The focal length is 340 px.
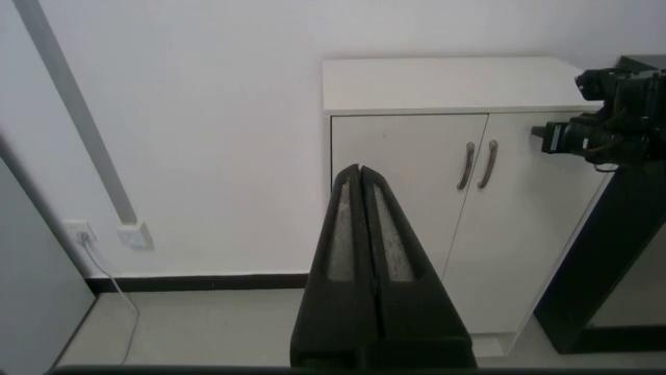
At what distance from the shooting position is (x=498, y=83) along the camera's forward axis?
1.745 ft

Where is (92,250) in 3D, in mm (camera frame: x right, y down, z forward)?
(-649, 164, 930)

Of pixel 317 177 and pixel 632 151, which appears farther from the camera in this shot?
pixel 317 177

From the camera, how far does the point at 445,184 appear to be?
0.525m

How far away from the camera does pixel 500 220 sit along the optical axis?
0.577 metres

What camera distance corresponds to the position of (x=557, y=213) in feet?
1.885

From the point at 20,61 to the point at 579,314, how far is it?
49.62 inches

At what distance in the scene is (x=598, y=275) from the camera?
71.4cm

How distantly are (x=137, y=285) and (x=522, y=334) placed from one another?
109.7 centimetres

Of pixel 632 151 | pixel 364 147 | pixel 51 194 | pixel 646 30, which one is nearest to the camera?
pixel 632 151

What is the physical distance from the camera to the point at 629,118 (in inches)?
13.97

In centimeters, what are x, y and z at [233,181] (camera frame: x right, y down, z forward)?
(-23.1, -1.9, 81.1)

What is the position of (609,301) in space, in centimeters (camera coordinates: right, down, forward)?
(60.1, 24.2, 74.3)

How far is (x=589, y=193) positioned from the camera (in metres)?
0.555

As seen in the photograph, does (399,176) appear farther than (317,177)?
No

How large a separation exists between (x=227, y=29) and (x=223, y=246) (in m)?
0.552

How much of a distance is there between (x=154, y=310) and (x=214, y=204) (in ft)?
1.327

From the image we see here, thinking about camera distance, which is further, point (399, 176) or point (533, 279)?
point (533, 279)

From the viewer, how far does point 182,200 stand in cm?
83.7

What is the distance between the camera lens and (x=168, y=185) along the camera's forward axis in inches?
31.93

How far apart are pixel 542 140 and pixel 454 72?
181 mm

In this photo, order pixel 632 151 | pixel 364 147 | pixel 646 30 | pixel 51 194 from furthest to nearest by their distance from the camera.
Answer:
pixel 51 194 → pixel 646 30 → pixel 364 147 → pixel 632 151

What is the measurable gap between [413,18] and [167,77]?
477 mm
